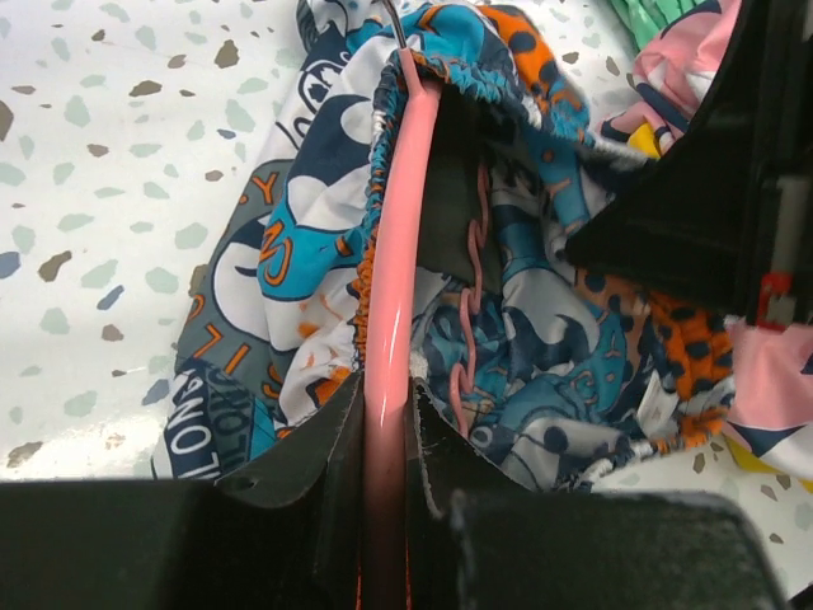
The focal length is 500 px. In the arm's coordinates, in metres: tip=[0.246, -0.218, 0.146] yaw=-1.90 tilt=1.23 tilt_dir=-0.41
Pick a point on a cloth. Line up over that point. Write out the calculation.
Cloth: pixel (577, 343)
Where the gripper would land: (387, 390)
Offset right in the picture ~ 0.111 m
Offset up in the picture ~ 0.044 m
Picture right, in the arm's axes = (cos(yaw), sin(yaw)) = (cos(-1.90), sin(-1.90)) = (-0.323, -0.946)
Picture up, in the arm's axes = (-sin(yaw), cos(yaw)) = (0.946, -0.323)
Move = offset right * picture right + offset up * picture up = 0.111 * (-0.323, -0.946) + 0.044 * (0.946, -0.323) = (0.006, -0.119) m
Target = tip + move = (0.246, -0.218) + (0.006, -0.119) = (0.252, -0.337) m
Distance to move = sqrt(0.006**2 + (-0.119)**2) = 0.119 m
Lined up before the move (within 0.02 m)? 0.119 >= 0.02, so no
